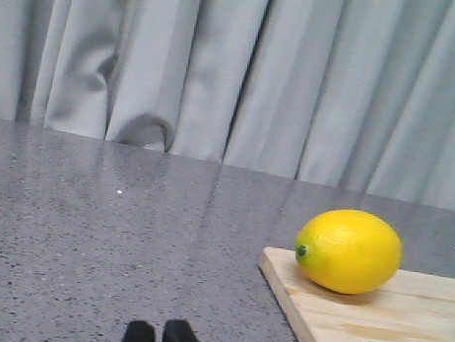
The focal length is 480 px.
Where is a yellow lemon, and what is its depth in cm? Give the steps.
Location: (349, 250)
Opposite edges: (295, 251), (401, 251)
Apparent size = 401 - 295 = 106 px
Actual size ≈ 7.9 cm
Distance = focal length * actual size / apparent size = 480 * 7.9 / 106 = 35.8 cm
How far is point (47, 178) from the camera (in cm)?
51.9
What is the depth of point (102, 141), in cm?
70.5
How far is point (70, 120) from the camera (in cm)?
71.1
